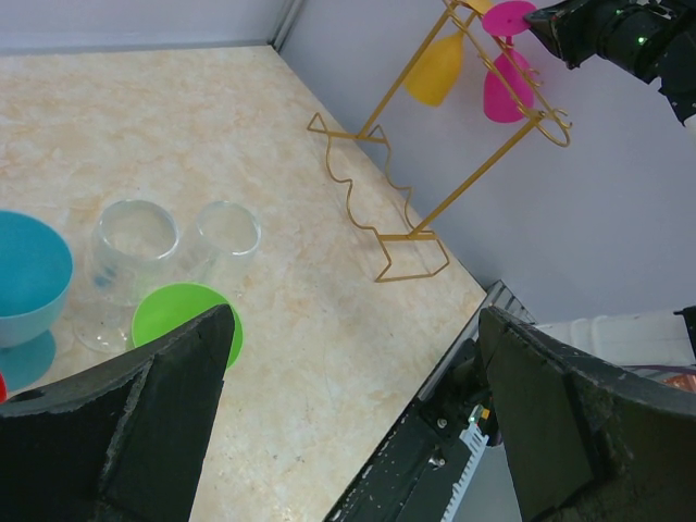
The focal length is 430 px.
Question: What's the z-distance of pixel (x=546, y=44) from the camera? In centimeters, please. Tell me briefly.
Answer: Along the camera's viewing axis, pixel (x=546, y=44) is 55.0 cm out.

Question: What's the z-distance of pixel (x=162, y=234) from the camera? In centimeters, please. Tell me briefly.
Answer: Along the camera's viewing axis, pixel (x=162, y=234) is 34.2 cm out.

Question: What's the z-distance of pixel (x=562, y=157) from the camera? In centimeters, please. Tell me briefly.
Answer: Along the camera's viewing axis, pixel (x=562, y=157) is 74.0 cm out.

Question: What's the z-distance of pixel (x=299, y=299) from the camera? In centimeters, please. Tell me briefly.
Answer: Along the camera's viewing axis, pixel (x=299, y=299) is 60.0 cm out.

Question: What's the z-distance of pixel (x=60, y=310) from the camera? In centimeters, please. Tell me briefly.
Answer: Along the camera's viewing axis, pixel (x=60, y=310) is 31.1 cm out.

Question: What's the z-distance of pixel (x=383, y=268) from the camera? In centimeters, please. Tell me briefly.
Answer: Along the camera's viewing axis, pixel (x=383, y=268) is 73.2 cm out.

